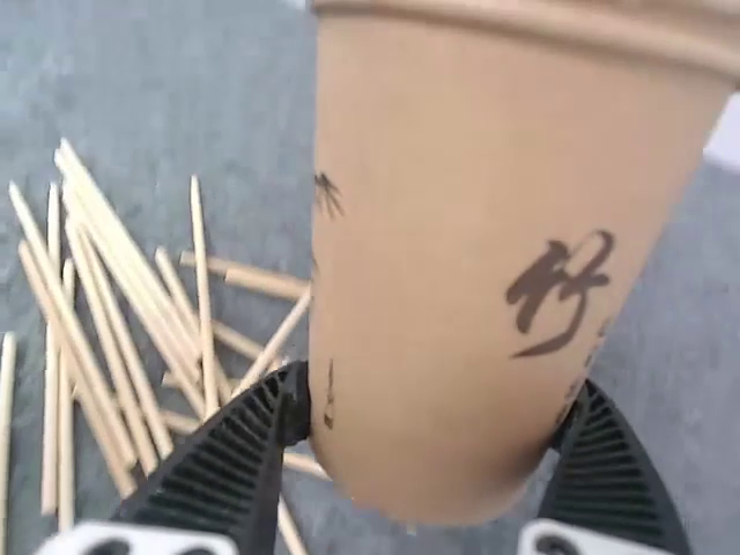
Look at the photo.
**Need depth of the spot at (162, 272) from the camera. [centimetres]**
About 29.8 centimeters

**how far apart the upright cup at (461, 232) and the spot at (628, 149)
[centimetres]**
About 2.2 centimeters

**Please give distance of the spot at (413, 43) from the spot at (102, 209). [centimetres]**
About 30.4 centimeters

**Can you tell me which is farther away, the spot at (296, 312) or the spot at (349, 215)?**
The spot at (296, 312)

